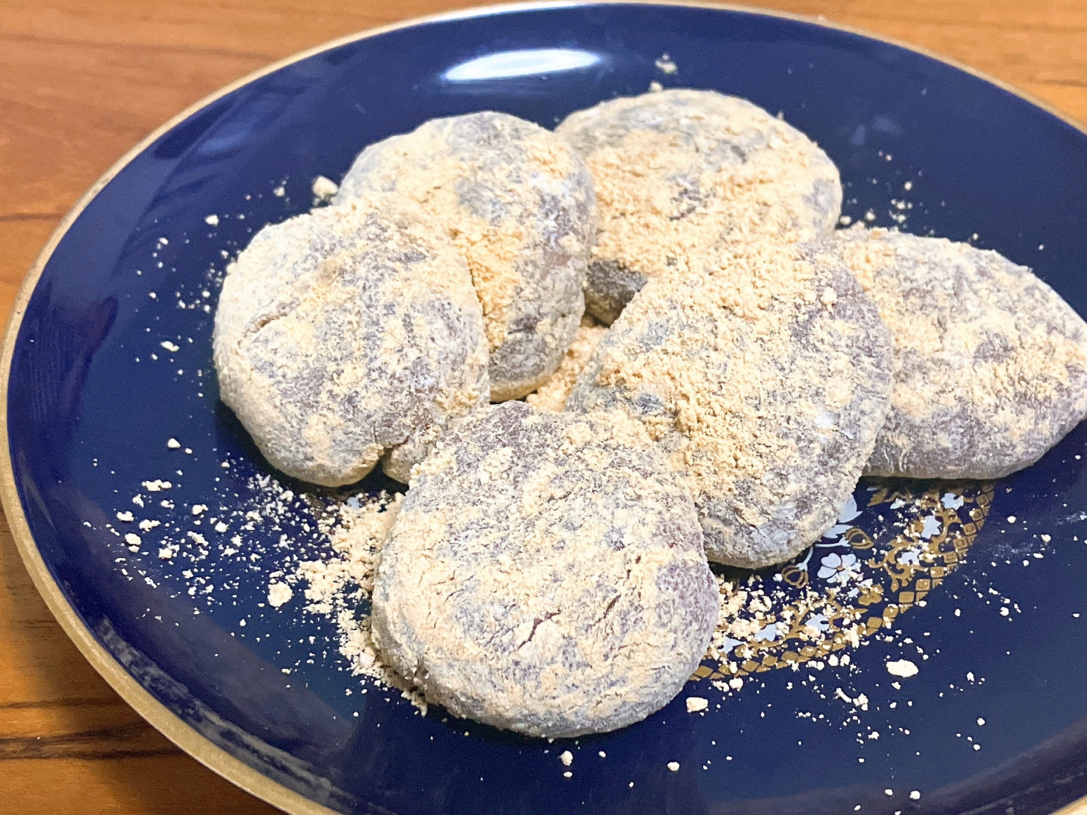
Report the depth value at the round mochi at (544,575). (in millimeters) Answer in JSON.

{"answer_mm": 205}

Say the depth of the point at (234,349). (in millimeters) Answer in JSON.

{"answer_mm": 232}

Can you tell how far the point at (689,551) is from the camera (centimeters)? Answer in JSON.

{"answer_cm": 21.0}

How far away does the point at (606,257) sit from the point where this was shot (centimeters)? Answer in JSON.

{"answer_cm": 25.8}

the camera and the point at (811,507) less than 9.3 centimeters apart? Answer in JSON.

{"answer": false}

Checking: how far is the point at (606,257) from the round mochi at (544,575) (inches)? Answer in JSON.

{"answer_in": 3.2}

